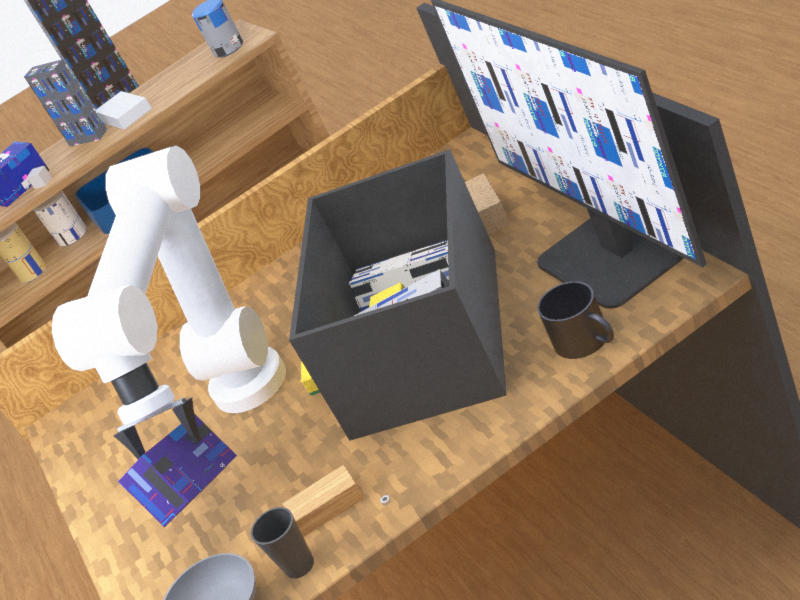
What's the camera depth reading for the cup at (283,542)? In centimeters, please. The cup at (283,542) sits 168 centimetres from the camera.
How far from the camera would you say the box at (176,471) is? In centimeters, please. Seen from the camera, the box at (176,471) lies at a depth of 176 centimetres.
Is the mug at (578,328) less than 420 centimetres away from where the picture was taken? Yes.
Is the surface at (565,253) at a shallower depth than the surface at (392,326)? No.
Depth of the monitor at (580,149) from the viewer? In centimeters, please. In this image, the depth of the monitor at (580,149) is roughly 183 centimetres.
From where this photo was taken, how far away is the surface at (222,576)? In centimeters, please. In this image, the depth of the surface at (222,576) is roughly 178 centimetres.
i need the depth for the surface at (143,219)
In centimeters, please. The distance between the camera and the surface at (143,219) comes out to 188 centimetres.
